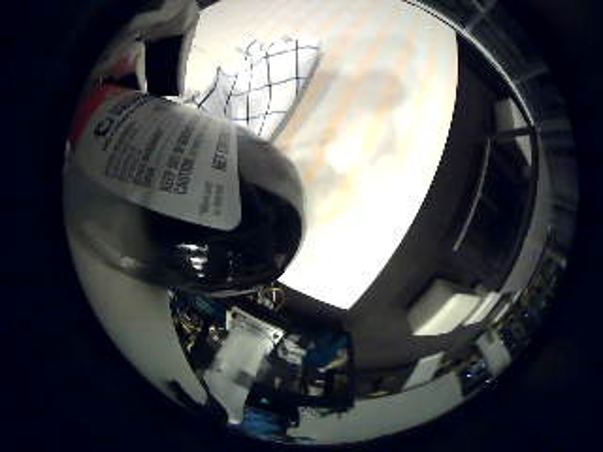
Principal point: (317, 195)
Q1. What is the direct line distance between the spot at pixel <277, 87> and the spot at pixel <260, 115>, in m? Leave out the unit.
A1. 0.058

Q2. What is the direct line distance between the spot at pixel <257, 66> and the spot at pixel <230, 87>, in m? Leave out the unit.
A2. 0.081

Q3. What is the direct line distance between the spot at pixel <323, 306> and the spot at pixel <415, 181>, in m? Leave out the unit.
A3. 1.197

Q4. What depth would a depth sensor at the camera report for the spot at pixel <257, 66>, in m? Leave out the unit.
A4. 0.211

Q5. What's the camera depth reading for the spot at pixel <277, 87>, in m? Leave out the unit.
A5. 0.210

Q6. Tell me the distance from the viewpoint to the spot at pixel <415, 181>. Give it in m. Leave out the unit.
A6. 0.236

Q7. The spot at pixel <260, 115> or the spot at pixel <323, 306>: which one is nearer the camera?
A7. spot at pixel <260, 115>

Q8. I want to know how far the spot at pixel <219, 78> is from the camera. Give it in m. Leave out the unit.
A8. 0.208

